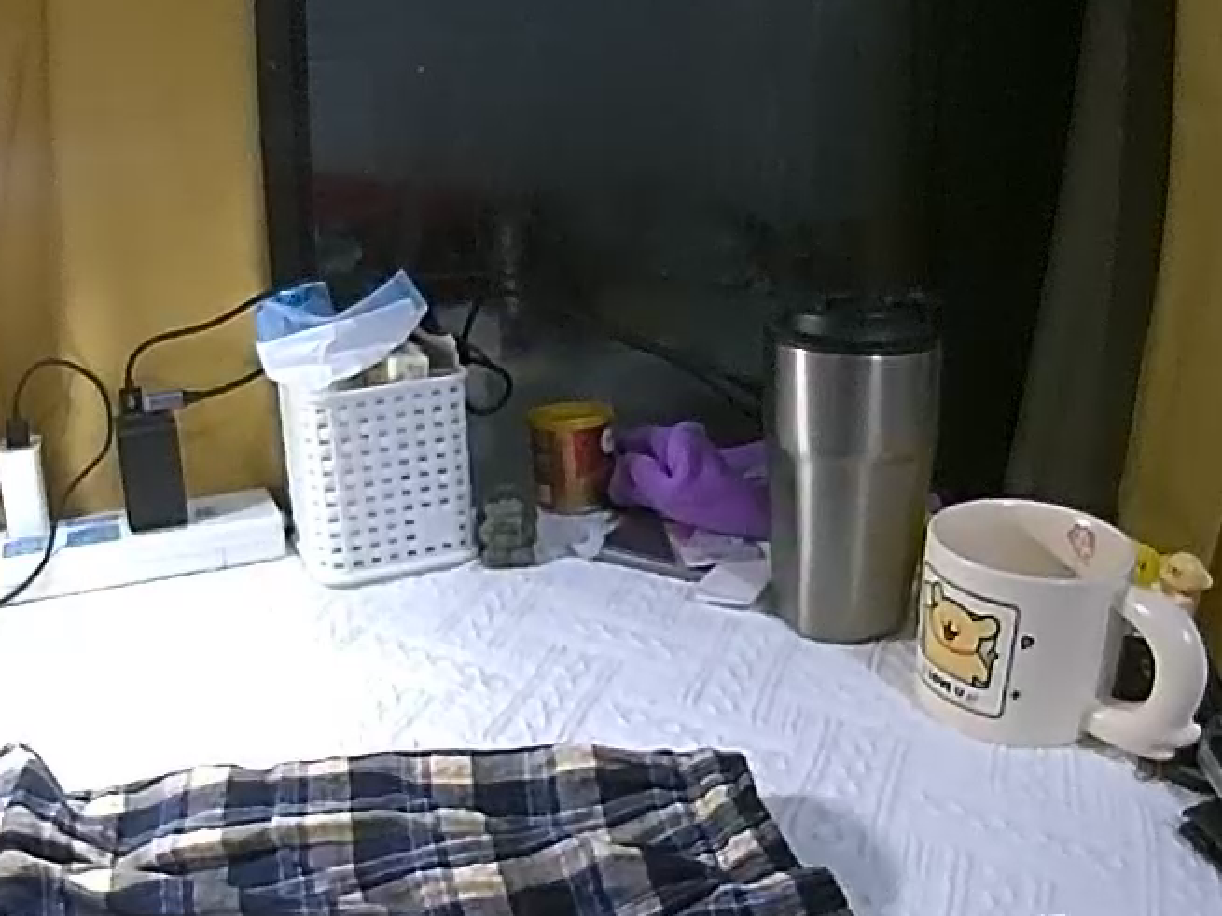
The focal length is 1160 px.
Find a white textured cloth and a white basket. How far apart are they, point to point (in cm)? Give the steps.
White textured cloth: at (952, 836), depth ~ 41.0 cm
White basket: at (372, 458), depth ~ 62.9 cm
Gap in the image plane ~ 29.5 cm
Depth gap = 62.9 - 41.0 = 21.9 cm
Total distance = sqrt(gap in the image plane**2 + depth gap**2) = sqrt(29.5**2 + 21.9**2) = 36.7 cm
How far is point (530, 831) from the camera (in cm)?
40.5
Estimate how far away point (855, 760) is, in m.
0.47
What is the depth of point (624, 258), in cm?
75.5
